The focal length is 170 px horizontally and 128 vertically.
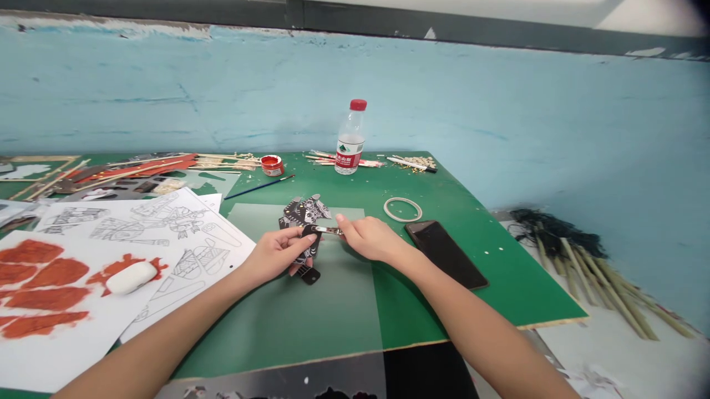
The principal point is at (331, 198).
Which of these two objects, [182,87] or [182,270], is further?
[182,87]

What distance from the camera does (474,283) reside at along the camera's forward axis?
296 mm

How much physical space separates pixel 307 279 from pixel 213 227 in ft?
0.763

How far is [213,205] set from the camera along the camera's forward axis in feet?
1.299

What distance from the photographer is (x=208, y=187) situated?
0.434m

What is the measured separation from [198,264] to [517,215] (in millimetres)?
1986

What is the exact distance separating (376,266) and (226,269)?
26.3 cm

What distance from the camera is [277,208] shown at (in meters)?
0.396

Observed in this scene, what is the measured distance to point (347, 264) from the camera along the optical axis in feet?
1.029

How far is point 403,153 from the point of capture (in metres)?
0.627

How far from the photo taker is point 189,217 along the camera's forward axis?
0.369m

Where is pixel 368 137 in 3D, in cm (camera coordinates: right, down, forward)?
(12.7, -27.8, 60.0)

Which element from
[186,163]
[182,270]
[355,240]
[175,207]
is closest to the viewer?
[355,240]

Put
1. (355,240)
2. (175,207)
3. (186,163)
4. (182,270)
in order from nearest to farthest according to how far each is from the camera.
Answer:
1. (355,240)
2. (182,270)
3. (175,207)
4. (186,163)

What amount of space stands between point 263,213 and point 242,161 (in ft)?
0.817

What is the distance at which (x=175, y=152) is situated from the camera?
526 millimetres

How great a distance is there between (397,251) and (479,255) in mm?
227

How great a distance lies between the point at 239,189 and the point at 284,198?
0.403ft

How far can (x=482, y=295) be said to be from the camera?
321mm

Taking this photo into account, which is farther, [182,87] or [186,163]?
[186,163]

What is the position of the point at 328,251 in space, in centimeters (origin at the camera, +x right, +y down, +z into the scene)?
(-0.5, 13.4, 33.1)

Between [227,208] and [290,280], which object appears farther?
[227,208]

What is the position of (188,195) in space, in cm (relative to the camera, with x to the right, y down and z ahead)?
(-33.0, -0.9, 40.2)
